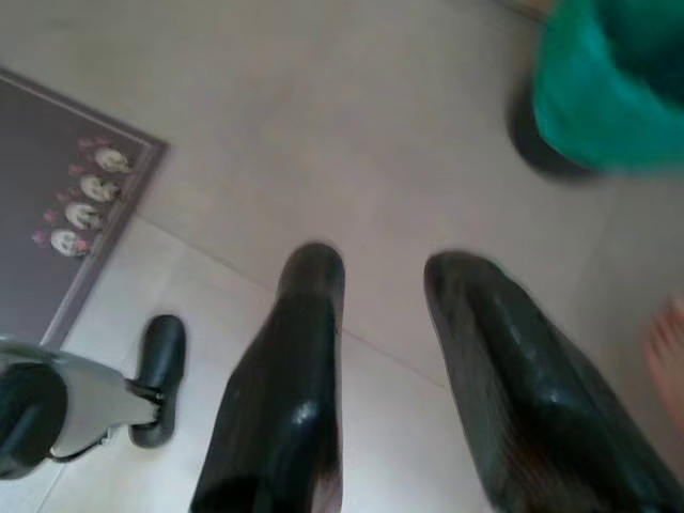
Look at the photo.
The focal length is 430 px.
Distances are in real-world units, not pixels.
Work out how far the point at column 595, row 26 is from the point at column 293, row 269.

roughly 0.493 meters

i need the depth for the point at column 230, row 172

roughly 0.688 meters

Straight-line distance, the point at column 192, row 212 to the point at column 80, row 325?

roughly 0.241 meters

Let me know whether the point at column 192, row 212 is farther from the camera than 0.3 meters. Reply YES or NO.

YES

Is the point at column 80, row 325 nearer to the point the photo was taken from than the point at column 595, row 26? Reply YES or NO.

NO

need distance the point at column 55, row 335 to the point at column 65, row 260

roughly 0.115 meters

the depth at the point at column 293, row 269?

roughly 0.084 meters

